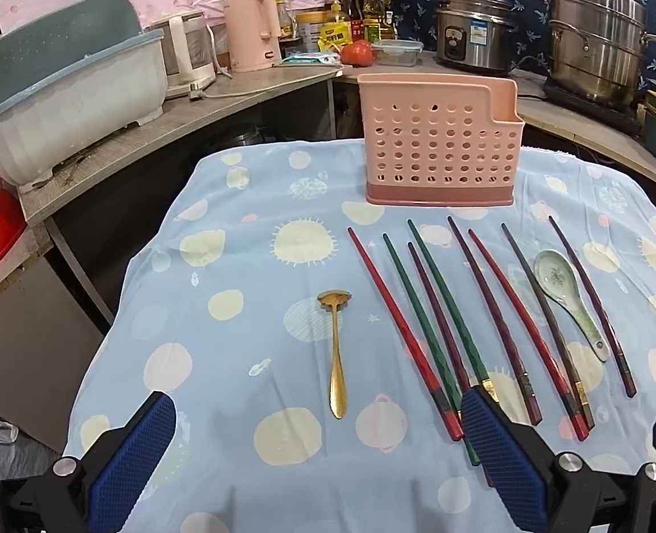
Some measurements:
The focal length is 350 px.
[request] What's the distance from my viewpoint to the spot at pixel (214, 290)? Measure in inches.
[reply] ~12.5 in
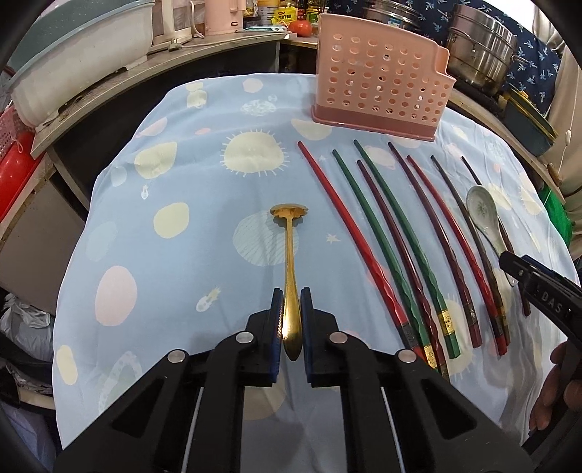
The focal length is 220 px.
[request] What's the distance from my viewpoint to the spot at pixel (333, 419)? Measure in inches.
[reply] ~3.8 in
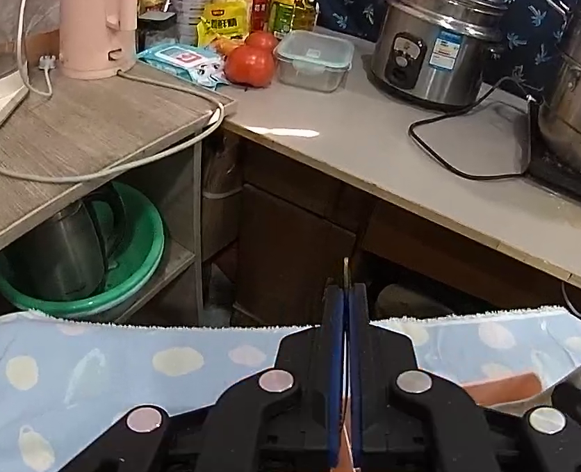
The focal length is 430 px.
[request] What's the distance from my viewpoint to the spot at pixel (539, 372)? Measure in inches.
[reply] ~14.4 in
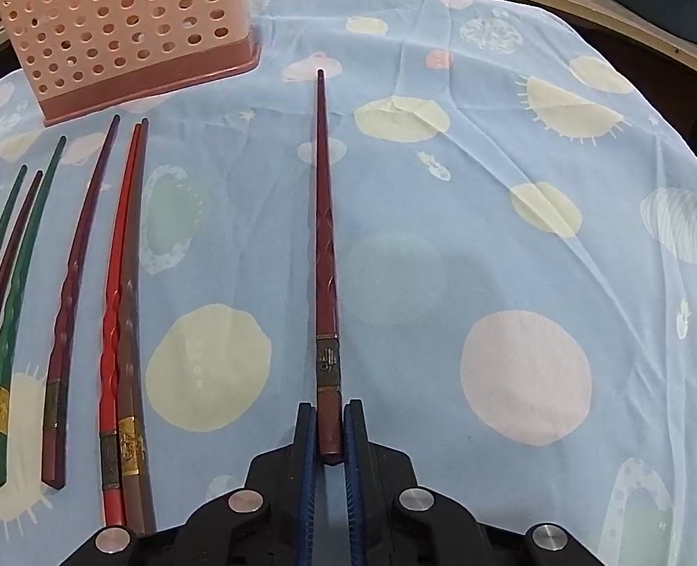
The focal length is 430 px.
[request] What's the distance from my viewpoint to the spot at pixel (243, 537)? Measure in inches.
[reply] ~2.5 in
